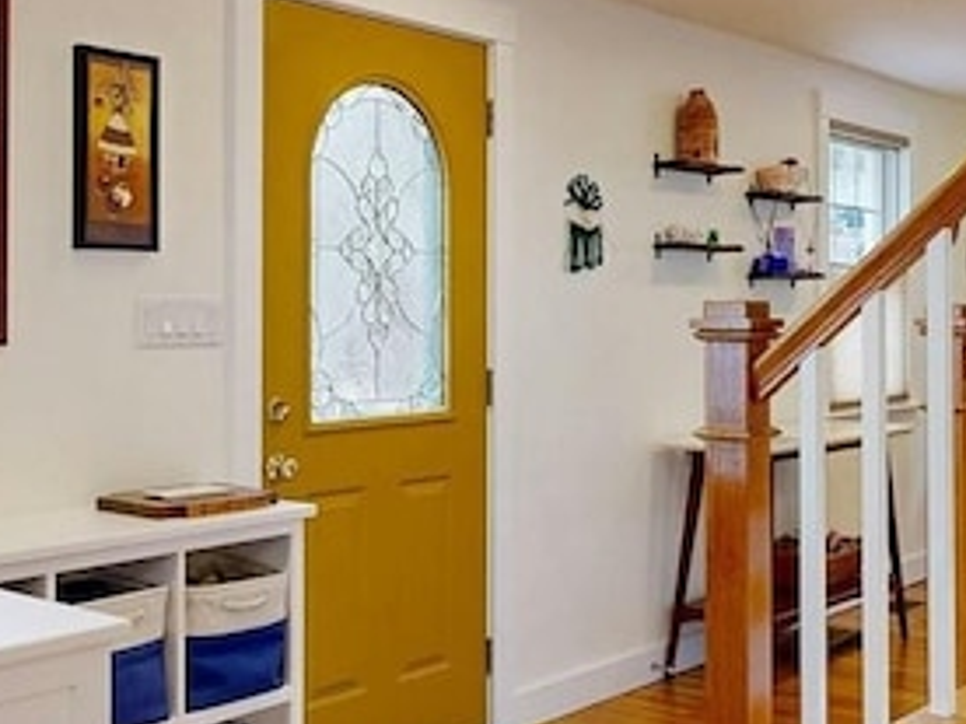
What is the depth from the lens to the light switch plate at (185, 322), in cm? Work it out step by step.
Opposite edges: (136, 322), (224, 322)
Real size across the view ≈ 20.3 cm
Size in pixels = 224 - 136 = 88 px
Focal length ≈ 1430 px
Distance = focal length × real size / size in pixels = 1430 × 20.3 / 88 = 329.9 cm
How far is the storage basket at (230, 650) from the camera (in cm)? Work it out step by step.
Opposite edges: (236, 579), (236, 703)
Real size across the view ≈ 26.2 cm
Size in pixels = 703 - 579 = 124 px
Distance = focal length × real size / size in pixels = 1430 × 26.2 / 124 = 302.1 cm
